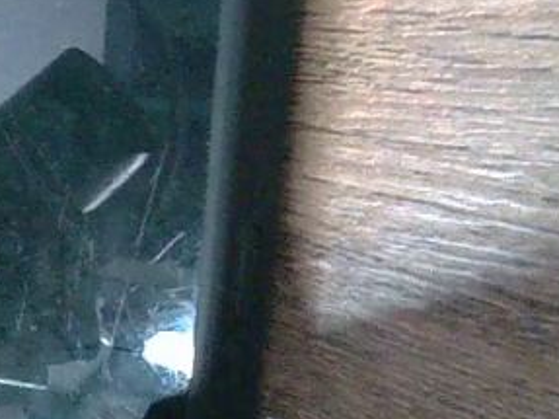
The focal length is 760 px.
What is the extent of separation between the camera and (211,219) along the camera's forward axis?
8.4cm

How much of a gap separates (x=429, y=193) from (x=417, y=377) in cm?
1.9

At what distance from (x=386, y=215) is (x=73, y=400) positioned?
0.162ft

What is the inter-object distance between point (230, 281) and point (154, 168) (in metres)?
0.016

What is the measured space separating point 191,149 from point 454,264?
30 mm

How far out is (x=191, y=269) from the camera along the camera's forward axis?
0.086m

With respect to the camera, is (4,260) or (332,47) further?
(4,260)

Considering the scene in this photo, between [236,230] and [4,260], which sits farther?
[4,260]

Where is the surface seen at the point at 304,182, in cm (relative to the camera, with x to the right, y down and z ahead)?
(0.3, -0.3, 8.8)

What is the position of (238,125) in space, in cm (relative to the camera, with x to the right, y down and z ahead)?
(-0.5, -0.9, 8.2)

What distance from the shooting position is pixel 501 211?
0.075m

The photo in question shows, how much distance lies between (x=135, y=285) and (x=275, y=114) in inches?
1.05

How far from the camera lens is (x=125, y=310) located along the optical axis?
0.302 ft

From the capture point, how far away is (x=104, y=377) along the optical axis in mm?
96

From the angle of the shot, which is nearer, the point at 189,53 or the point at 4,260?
the point at 189,53

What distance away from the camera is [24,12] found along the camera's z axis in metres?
0.096

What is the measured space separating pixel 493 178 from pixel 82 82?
0.049 m

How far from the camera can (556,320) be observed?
0.073 metres

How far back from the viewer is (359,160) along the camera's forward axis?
83 mm

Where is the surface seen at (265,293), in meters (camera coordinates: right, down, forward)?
(-0.002, 0.010, 0.090)

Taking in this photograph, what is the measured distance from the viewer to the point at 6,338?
0.348ft
